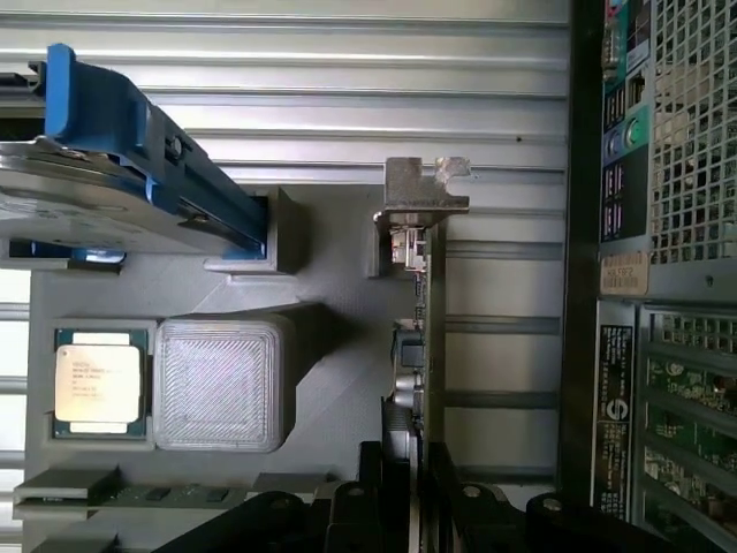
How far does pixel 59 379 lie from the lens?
0.217 meters

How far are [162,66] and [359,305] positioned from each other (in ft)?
0.552

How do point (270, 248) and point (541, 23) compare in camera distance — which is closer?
point (270, 248)

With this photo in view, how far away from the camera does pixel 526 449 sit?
231mm

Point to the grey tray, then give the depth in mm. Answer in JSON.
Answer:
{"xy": [335, 358], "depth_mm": 229}

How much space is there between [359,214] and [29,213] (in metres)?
0.138

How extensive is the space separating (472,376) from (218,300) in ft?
0.447

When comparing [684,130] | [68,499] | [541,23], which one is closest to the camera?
[684,130]

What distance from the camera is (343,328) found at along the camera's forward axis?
23.0cm

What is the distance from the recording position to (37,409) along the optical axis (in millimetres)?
231

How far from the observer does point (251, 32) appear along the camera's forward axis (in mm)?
242

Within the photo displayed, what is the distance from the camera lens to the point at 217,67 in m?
0.242

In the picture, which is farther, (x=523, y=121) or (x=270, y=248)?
(x=523, y=121)

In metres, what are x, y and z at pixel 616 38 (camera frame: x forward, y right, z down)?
(0.200, 0.111, -0.109)

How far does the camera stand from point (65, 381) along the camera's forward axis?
217mm

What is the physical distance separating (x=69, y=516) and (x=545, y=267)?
0.842 ft

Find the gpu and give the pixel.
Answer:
(420, 301)

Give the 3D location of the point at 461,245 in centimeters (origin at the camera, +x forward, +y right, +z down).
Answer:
(23.5, 4.9, -1.9)

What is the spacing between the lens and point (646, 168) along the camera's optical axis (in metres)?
0.178
